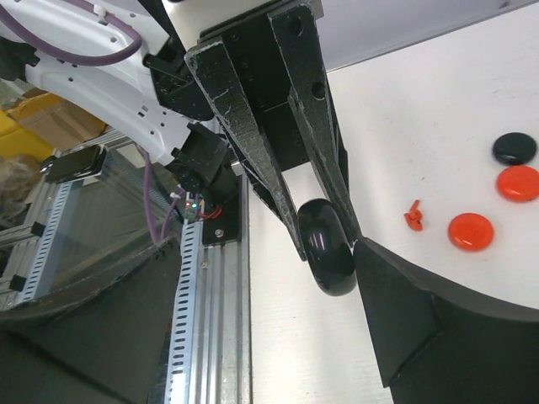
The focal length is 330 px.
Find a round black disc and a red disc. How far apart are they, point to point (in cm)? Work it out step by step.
Round black disc: pixel (514, 149), depth ≈ 42.0 cm
Red disc: pixel (470, 231), depth ≈ 39.2 cm
Gap across the image ≈ 12.8 cm
Depth gap = 42.0 - 39.2 = 2.8 cm
Straight-line distance = sqrt(gap across the image^2 + depth gap^2) = sqrt(12.8^2 + 2.8^2) = 13.1 cm
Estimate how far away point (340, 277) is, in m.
0.15
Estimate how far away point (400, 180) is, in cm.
47.6
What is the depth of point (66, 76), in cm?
38.4
